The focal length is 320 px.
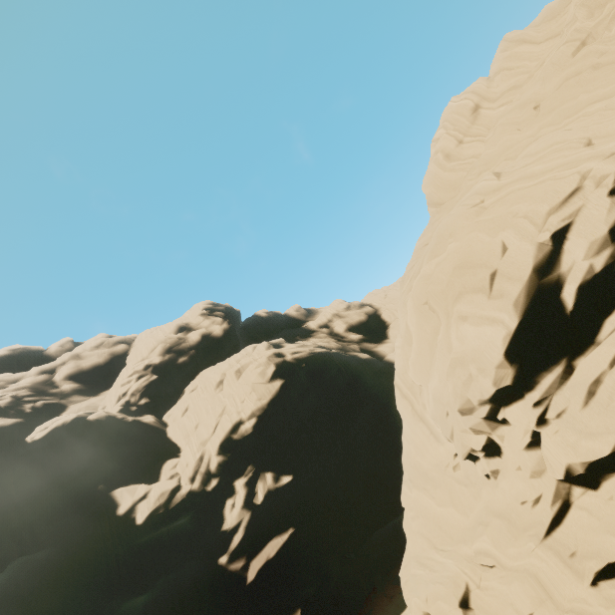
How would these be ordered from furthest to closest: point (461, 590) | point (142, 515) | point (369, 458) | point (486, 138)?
point (369, 458), point (142, 515), point (486, 138), point (461, 590)

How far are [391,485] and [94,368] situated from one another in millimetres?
68949

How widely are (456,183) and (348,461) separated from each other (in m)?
41.7

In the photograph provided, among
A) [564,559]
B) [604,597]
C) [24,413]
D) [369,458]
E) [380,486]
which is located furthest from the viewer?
[24,413]

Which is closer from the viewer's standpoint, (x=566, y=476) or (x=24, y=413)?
(x=566, y=476)

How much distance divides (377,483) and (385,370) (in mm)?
23481

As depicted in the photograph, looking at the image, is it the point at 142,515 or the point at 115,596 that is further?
the point at 142,515

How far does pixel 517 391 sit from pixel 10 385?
9155 centimetres

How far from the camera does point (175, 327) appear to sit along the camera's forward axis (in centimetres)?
7733

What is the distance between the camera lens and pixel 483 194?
1640cm

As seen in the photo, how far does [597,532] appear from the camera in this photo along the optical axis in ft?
40.7

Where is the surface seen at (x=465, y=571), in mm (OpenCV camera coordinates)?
(8538, 14277, 17122)

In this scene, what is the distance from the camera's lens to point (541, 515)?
13762 millimetres

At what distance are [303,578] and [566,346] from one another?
42734mm

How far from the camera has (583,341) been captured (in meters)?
12.6

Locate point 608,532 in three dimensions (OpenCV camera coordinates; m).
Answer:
(11.34, 8.51, 12.05)

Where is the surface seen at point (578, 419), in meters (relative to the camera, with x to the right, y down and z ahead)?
(10.31, 4.27, 12.21)

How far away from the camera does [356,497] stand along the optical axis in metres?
44.9

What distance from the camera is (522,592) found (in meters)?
13.8

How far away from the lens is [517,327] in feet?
42.0

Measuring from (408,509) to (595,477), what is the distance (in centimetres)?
1414

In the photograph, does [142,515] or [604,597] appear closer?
[604,597]

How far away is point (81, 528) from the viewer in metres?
41.8
